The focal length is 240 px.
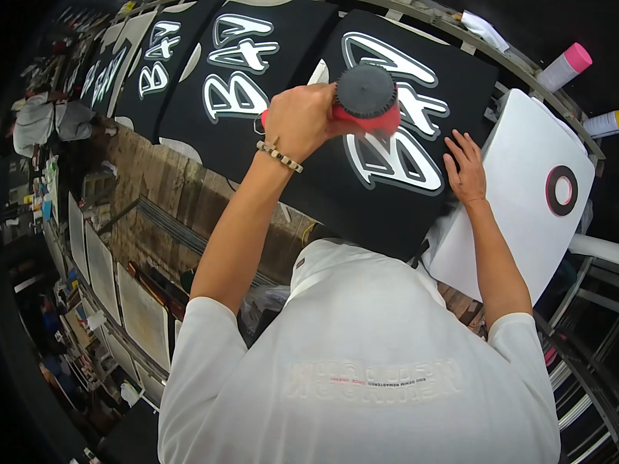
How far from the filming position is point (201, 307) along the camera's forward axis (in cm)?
28.7

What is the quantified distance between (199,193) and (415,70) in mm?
1554

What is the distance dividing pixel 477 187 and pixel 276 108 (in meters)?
0.420

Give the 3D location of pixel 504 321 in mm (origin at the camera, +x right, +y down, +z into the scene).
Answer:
(273, 132, 236)

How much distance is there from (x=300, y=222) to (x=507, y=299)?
1.227m

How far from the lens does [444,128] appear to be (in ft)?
1.422

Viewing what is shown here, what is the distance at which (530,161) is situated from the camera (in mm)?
373

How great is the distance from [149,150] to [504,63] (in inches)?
88.81

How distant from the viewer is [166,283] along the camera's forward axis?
6.100 ft

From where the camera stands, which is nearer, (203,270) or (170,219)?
(203,270)

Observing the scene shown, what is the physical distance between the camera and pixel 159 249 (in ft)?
5.834

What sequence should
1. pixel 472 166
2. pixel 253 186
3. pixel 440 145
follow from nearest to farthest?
1. pixel 253 186
2. pixel 472 166
3. pixel 440 145

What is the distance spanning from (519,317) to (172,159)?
2030mm

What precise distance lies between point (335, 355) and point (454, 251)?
1.389 feet

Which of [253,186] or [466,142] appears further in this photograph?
[466,142]

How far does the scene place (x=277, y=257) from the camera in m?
1.445

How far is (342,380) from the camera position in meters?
0.193

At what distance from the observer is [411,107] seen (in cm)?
44.3

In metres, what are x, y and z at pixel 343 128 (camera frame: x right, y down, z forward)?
(0.044, -0.142, 0.304)

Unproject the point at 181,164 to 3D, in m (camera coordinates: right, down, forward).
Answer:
(-0.971, -0.493, 1.543)

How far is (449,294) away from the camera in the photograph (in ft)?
4.137

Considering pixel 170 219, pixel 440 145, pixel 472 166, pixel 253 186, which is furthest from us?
pixel 170 219

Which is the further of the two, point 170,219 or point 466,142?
point 170,219
